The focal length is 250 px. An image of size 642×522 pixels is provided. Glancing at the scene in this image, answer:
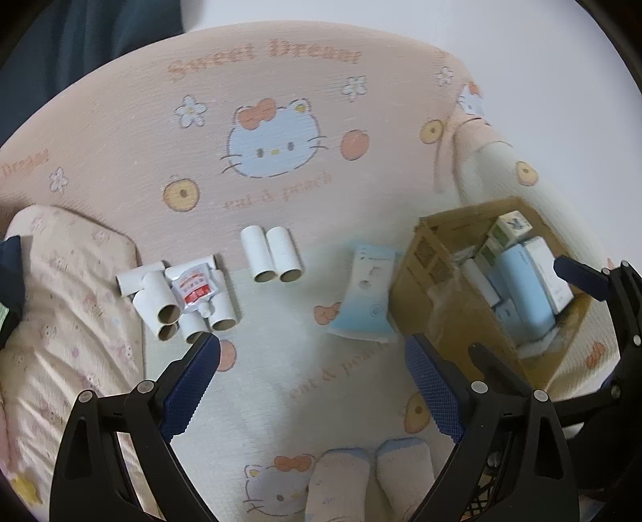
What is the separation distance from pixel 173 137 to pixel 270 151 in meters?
0.177

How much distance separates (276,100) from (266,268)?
290mm

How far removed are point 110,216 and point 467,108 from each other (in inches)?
30.08

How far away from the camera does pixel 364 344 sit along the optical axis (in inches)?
14.69

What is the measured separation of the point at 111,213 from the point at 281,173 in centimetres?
35.1

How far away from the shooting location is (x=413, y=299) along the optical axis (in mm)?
320

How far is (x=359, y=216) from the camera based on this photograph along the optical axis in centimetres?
49.1

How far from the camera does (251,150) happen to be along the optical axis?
38.4 centimetres

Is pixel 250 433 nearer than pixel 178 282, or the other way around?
pixel 250 433

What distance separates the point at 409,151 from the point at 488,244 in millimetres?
239

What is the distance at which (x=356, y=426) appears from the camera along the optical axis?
1.000 feet

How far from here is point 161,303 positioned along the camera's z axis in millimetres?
339

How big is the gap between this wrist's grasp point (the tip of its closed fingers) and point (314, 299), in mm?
286

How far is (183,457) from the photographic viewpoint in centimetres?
24.1

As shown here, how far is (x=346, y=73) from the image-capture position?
0.330 metres

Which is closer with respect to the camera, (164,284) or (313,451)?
(313,451)

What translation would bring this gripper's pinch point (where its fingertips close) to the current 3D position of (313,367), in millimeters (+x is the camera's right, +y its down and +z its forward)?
(-8, 119, 222)

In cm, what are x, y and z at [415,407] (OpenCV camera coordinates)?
(15.3, 22.2, 32.0)

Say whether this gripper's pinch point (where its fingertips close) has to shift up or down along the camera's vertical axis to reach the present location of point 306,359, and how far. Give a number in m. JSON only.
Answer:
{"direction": "down", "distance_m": 0.109}

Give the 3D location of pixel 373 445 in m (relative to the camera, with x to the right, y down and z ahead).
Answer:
(0.081, 0.264, 0.287)

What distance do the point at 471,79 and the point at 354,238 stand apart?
44.9cm

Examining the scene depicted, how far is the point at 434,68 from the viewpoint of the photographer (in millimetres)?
324

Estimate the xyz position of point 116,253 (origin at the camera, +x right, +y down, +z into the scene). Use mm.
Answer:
(-379, -23, 350)

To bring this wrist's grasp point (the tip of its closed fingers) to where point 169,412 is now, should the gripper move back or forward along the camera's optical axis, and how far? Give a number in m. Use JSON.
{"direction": "back", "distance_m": 0.069}

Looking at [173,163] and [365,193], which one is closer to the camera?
[173,163]
